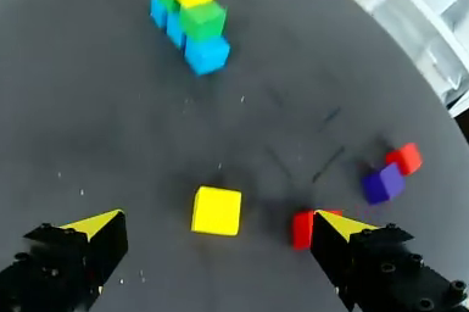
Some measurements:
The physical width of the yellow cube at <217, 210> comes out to 33 mm.
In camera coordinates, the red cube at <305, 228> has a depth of 181 mm.
